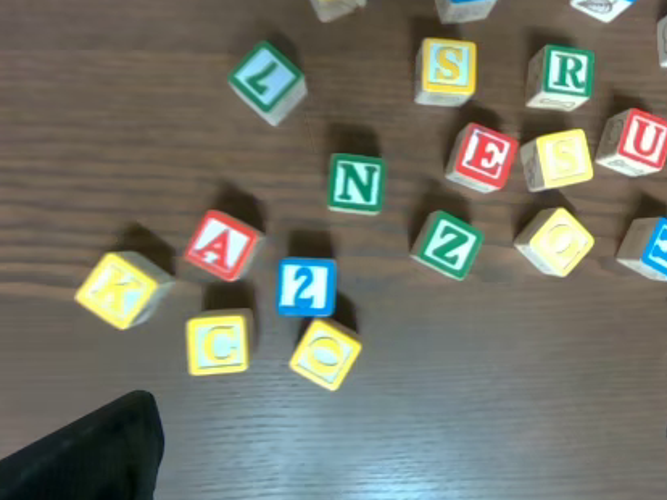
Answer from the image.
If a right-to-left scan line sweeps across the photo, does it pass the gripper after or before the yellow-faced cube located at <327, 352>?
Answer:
Before
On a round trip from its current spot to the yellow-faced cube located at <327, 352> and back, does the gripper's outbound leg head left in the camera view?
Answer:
Yes
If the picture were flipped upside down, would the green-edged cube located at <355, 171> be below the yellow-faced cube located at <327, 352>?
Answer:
Yes
